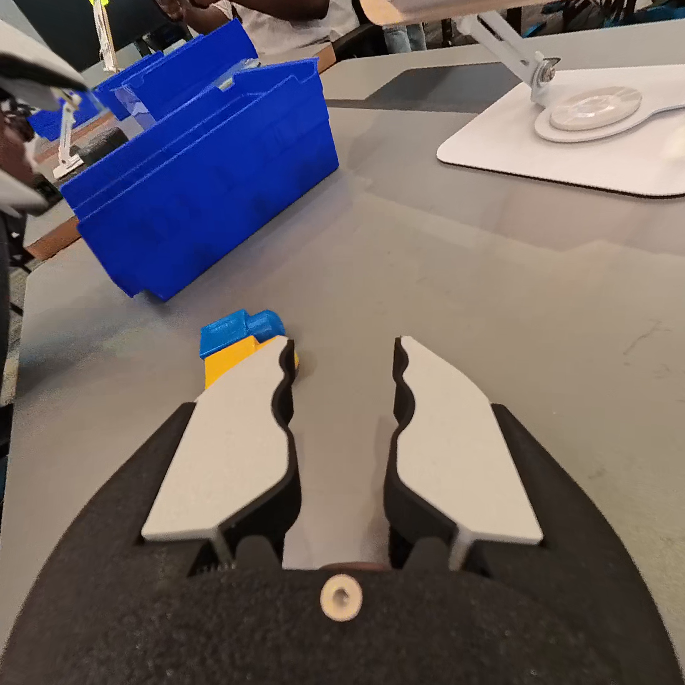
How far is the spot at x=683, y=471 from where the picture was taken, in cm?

12.9 cm.

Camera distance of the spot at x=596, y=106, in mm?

290 mm.

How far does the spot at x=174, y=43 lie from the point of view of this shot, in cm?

317.5 cm.

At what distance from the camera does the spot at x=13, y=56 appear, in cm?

19.5 cm.

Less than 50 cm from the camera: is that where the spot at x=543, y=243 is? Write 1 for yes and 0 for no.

1

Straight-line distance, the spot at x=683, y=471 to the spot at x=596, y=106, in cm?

30.1 cm.

